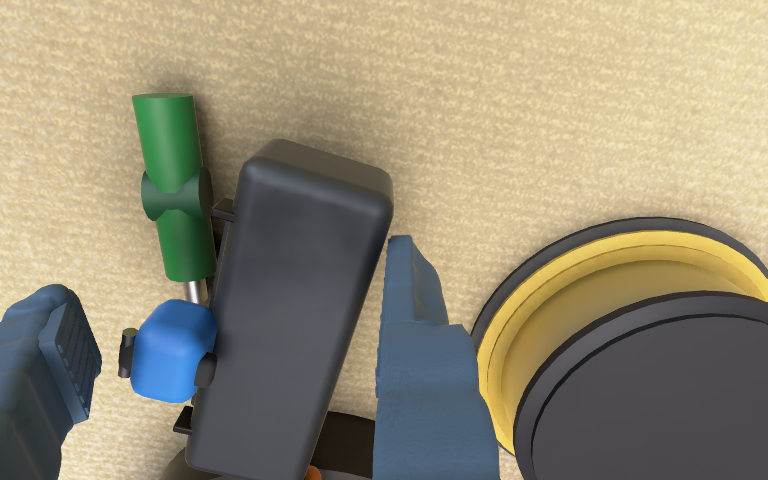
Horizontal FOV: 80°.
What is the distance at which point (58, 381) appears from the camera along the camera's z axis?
0.145 metres

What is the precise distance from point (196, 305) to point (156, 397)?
0.037m

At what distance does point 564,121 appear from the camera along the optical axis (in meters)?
0.230

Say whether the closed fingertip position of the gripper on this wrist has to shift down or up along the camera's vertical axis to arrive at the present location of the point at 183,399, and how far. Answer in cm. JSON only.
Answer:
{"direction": "down", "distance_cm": 4.7}

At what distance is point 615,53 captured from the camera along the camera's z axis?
0.715 feet

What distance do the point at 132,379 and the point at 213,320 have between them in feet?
0.117

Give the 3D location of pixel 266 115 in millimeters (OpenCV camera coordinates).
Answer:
(-58, -62, 229)

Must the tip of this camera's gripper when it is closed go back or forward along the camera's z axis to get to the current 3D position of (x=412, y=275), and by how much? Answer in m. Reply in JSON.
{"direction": "back", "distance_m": 0.043}

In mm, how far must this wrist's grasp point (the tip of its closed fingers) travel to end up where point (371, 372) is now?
118

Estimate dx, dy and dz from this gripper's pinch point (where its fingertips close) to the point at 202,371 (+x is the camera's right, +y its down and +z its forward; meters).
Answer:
(-0.072, 0.035, -0.016)

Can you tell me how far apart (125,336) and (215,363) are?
34 mm

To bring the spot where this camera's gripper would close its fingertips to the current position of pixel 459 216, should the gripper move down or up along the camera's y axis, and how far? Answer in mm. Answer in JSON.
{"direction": "up", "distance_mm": 28}

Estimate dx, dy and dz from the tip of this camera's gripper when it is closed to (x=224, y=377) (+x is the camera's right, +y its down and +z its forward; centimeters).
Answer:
(-7.1, 4.4, 0.5)

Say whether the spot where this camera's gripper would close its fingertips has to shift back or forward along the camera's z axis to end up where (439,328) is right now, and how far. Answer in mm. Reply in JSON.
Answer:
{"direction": "back", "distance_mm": 76}

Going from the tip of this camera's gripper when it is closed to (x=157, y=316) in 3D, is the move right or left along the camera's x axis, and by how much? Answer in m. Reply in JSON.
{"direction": "left", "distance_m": 0.089}

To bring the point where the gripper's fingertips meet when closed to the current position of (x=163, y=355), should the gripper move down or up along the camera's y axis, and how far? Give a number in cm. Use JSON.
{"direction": "down", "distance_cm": 2.7}

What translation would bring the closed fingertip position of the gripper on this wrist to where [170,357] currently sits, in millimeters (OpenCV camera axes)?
(-81, 28, -24)

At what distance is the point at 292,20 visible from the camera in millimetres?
212

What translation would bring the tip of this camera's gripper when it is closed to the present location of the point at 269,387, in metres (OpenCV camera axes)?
(-0.052, 0.049, 0.007)

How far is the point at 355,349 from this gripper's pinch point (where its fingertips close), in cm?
10.5
